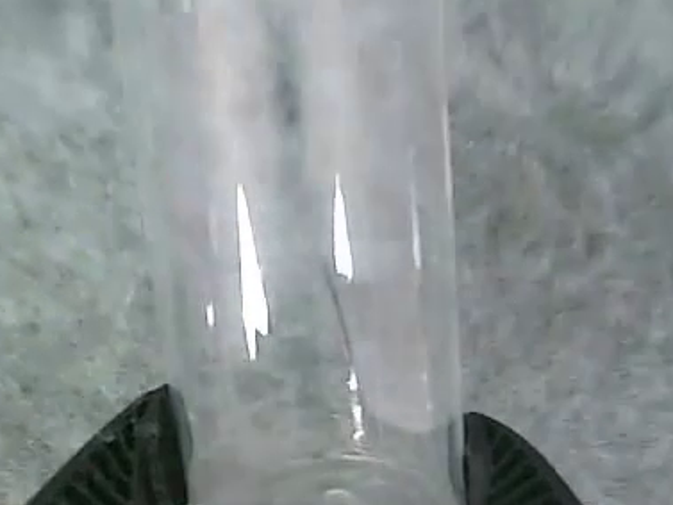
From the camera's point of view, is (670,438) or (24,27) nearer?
(24,27)

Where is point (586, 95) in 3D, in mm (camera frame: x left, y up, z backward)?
(-46, 29, -151)

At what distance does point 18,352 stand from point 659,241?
131 millimetres

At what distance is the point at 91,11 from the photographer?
0.146 meters

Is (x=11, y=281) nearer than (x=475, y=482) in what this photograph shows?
No

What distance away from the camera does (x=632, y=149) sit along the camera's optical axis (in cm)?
15.3

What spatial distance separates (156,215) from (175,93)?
24 mm

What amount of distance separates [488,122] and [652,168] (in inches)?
1.29

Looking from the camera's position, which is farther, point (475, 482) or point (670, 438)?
point (670, 438)

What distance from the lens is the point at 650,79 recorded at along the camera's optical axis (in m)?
0.150

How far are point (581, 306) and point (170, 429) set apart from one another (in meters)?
0.085

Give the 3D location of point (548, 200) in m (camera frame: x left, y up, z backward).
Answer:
(-0.041, 0.010, -0.156)

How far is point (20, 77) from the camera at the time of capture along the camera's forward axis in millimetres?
149

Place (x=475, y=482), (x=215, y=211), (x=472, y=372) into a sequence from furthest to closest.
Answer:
1. (x=472, y=372)
2. (x=215, y=211)
3. (x=475, y=482)

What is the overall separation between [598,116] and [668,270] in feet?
0.113

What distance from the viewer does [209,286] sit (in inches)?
5.85

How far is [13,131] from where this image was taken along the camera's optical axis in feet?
0.497

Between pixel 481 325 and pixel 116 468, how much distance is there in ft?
0.264

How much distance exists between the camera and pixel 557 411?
169 mm

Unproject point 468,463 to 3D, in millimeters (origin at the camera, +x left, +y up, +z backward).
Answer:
(-20, -31, -119)

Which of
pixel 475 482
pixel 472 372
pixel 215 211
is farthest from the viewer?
pixel 472 372

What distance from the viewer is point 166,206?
154mm

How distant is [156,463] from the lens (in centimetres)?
11.6
